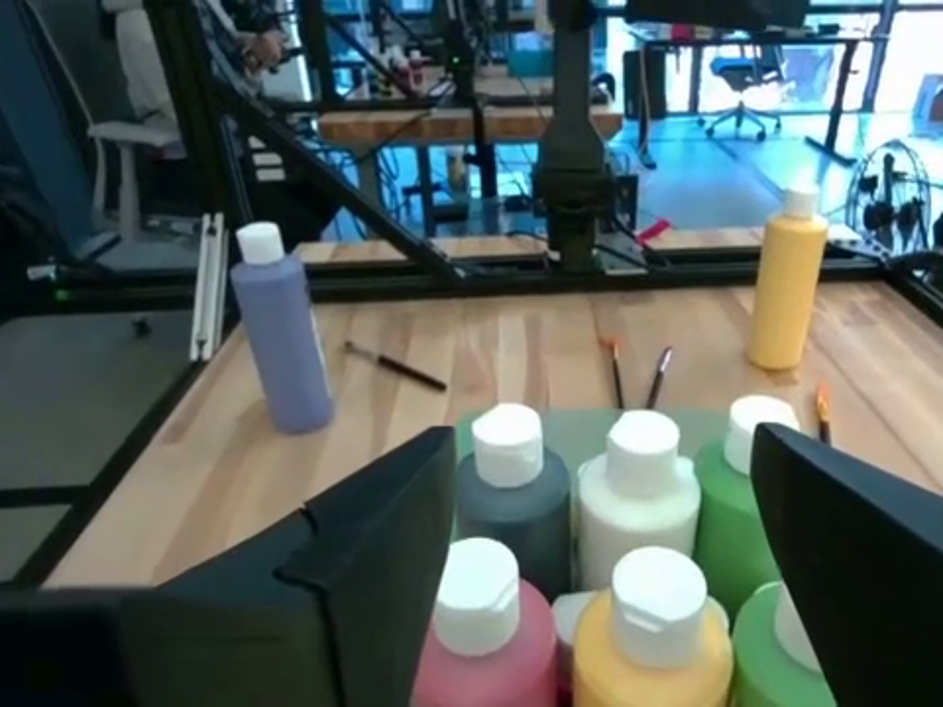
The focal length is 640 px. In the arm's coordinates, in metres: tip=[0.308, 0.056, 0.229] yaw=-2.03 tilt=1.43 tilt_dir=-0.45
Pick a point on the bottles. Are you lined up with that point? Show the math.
Bottles: at (641, 493)
Spot straight below the gripper: below the picture
Error right in the picture ~ 0.014 m
Error up in the picture ~ 0.101 m
Picture right, in the arm's axes = (cos(yaw), sin(yaw)) = (cos(-2.03), sin(-2.03)) = (-0.443, -0.896)
Picture up, in the arm's axes = (-sin(yaw), cos(yaw)) = (0.896, -0.443)
Move = error right * picture right + error up * picture up = 0.014 * (-0.443, -0.896) + 0.101 * (0.896, -0.443) = (0.084, -0.057) m
Target = tip + move = (0.308, 0.056) + (0.084, -0.057) = (0.392, -0.001) m
Length of the move = sqrt(0.084**2 + (-0.057)**2) = 0.102 m
Lined up (within 0.02 m)? 0.102 >= 0.02, so no
